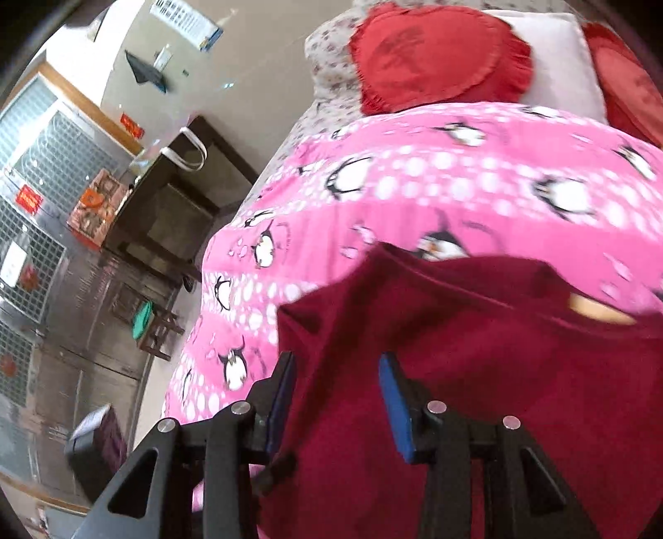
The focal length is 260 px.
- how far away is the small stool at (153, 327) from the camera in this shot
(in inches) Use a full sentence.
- Judging by eye, the small stool at (153, 327) is 54.0 in from the camera.
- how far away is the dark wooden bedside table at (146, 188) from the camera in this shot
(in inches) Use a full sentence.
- Judging by eye, the dark wooden bedside table at (146, 188) is 40.4 in from the camera.
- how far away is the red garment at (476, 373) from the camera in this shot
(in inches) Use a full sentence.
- Judging by eye, the red garment at (476, 373) is 4.6 in from the camera.
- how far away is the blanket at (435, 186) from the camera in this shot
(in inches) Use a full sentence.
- Judging by eye, the blanket at (435, 186) is 6.8 in from the camera.
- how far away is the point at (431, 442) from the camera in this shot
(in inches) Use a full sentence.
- Judging by eye, the point at (431, 442) is 2.5 in from the camera.
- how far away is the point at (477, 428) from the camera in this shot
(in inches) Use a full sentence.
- Judging by eye, the point at (477, 428) is 2.6 in from the camera.
